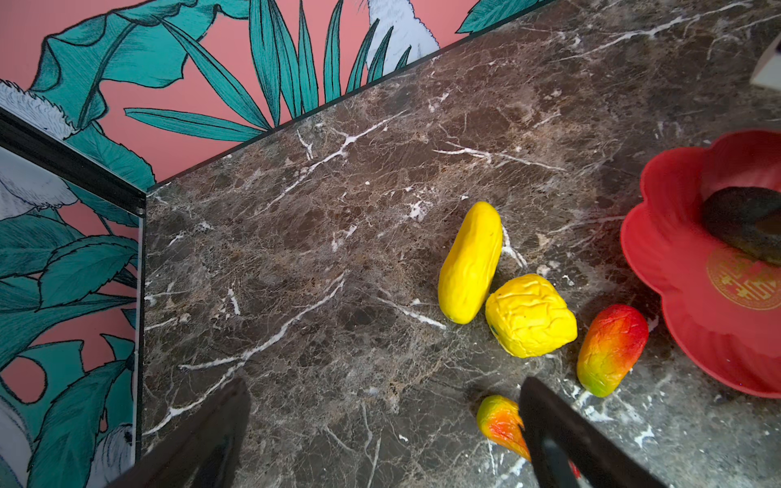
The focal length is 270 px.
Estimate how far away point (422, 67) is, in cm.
47.0
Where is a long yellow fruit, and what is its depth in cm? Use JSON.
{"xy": [468, 261], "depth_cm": 27.0}
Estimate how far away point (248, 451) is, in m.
0.289
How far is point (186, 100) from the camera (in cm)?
42.0
